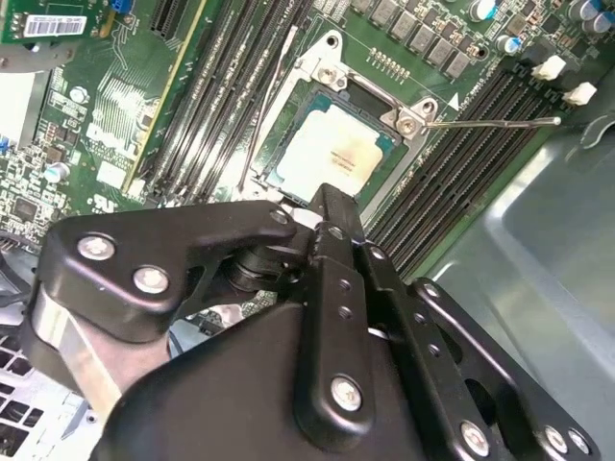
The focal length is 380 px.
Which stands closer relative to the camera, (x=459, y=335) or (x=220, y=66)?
(x=459, y=335)

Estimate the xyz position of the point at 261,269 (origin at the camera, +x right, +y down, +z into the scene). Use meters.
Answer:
(-0.013, 0.012, 0.110)

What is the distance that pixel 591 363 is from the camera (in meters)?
0.13

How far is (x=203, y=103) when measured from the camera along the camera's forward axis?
186 millimetres

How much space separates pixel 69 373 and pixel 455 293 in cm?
18.5

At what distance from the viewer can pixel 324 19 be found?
0.17 metres

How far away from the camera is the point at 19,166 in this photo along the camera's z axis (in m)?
0.20

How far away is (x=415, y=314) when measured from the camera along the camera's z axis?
96mm

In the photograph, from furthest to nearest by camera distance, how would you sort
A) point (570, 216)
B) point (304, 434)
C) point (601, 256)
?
1. point (570, 216)
2. point (601, 256)
3. point (304, 434)

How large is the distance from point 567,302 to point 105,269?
0.16 meters

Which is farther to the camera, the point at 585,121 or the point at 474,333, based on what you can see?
the point at 585,121

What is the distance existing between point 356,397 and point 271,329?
0.02 m

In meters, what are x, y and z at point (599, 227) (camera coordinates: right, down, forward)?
(0.119, -0.001, 0.153)

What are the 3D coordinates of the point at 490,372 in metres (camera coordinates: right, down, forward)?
(0.048, 0.037, 0.098)

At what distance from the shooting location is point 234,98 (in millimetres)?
185

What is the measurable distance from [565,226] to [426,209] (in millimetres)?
66

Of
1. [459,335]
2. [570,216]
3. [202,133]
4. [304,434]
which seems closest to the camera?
[304,434]

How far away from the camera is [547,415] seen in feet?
0.28

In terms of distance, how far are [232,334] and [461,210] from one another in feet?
0.58

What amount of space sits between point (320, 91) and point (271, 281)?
0.356ft

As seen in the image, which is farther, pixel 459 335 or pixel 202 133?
pixel 202 133

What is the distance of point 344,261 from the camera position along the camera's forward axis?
0.11 metres

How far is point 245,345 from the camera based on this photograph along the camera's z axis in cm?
7.0
